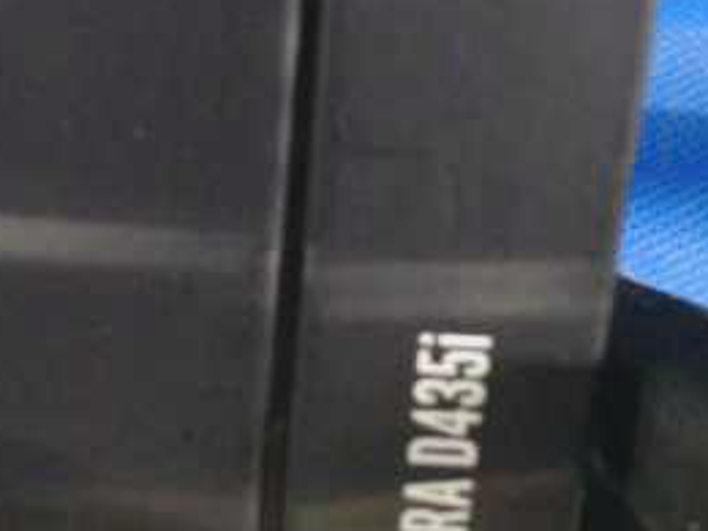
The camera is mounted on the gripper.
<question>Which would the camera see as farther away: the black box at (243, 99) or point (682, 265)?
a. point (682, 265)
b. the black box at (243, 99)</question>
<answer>a.</answer>
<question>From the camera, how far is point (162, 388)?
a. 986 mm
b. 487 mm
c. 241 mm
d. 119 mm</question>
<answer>d.</answer>
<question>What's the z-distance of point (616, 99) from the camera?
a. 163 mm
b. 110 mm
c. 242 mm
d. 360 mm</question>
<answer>b.</answer>
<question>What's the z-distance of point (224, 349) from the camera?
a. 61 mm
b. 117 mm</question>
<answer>b.</answer>
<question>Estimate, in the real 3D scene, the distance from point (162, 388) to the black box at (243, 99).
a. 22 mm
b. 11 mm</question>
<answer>a.</answer>
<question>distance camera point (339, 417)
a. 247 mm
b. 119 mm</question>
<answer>b.</answer>
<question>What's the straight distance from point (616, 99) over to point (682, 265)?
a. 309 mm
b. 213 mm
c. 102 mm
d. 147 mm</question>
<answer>c.</answer>
